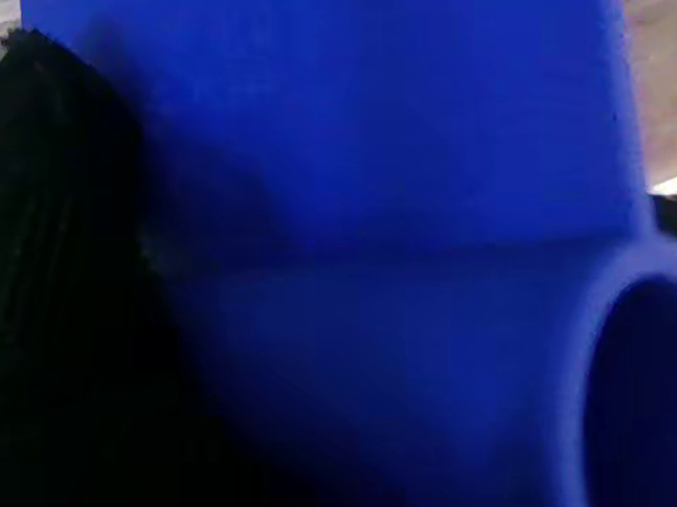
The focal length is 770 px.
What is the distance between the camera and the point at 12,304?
70 millimetres

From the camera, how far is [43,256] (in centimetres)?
7.5

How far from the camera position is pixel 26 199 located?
0.080 m

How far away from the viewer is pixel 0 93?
0.093 metres

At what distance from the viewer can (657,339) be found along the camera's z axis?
5.8 centimetres
